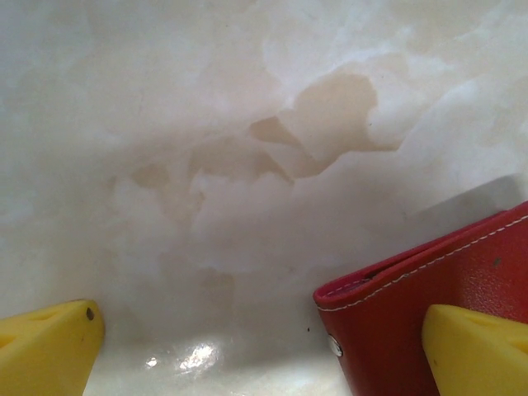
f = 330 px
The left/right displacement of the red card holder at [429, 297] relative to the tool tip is 4.9 cm right.
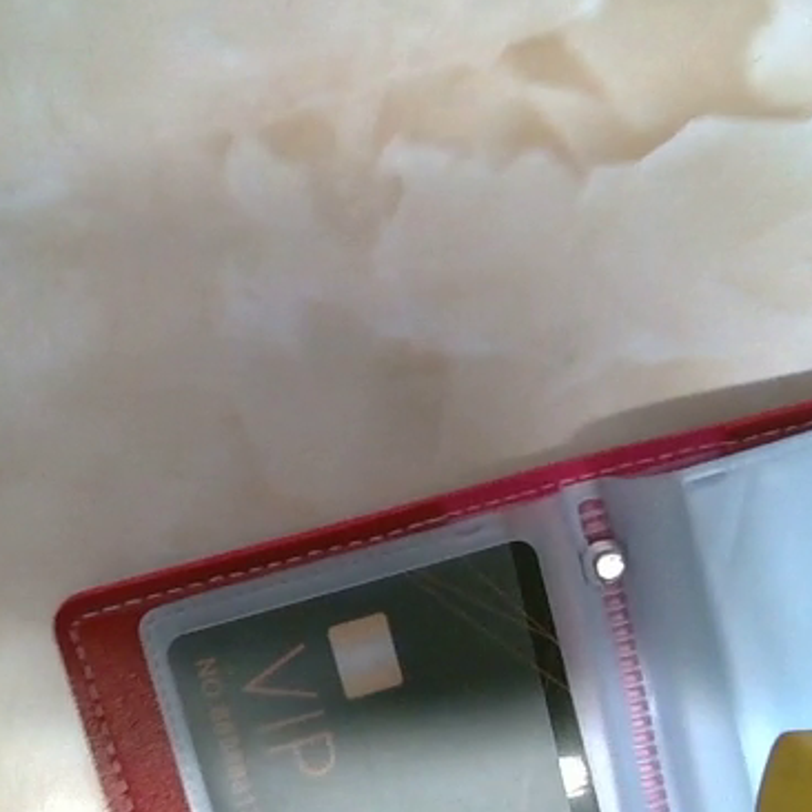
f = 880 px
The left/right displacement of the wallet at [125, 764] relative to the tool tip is 3.0 cm left.
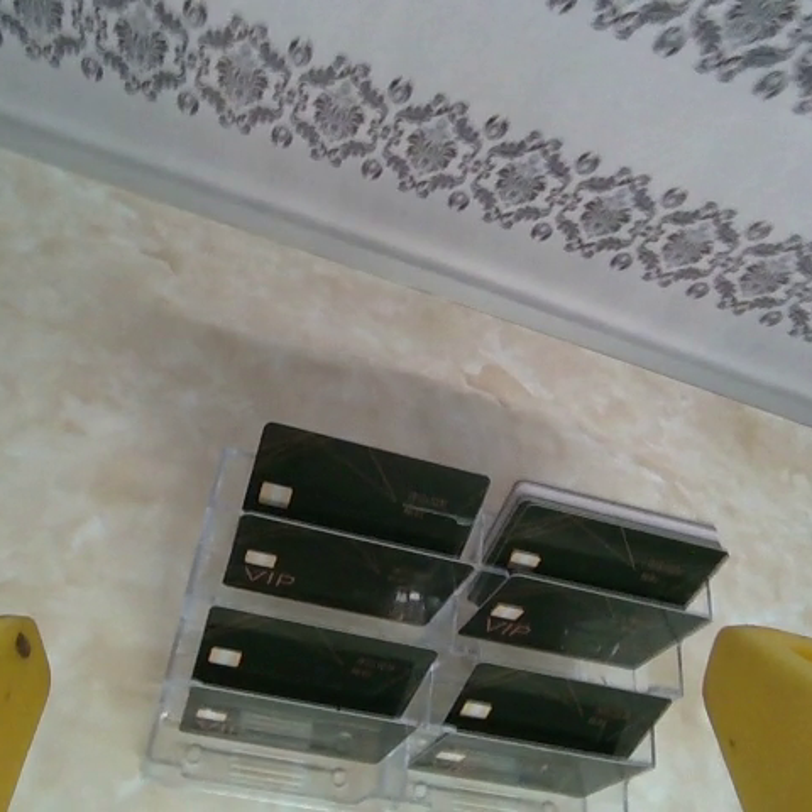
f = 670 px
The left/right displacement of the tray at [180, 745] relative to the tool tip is 8.0 cm left.
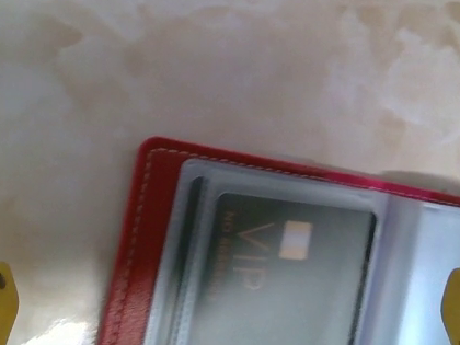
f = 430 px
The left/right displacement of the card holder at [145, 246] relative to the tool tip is 2.4 cm left.
